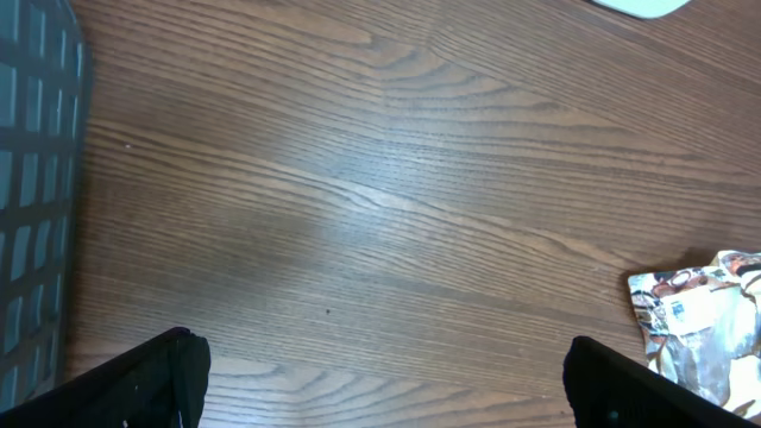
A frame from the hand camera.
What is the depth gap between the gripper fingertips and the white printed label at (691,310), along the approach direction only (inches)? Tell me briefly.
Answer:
Something like 8.9 in.
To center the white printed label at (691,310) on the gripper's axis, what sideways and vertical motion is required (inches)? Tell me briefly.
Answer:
Shift 12.0 in right and 7.0 in down.
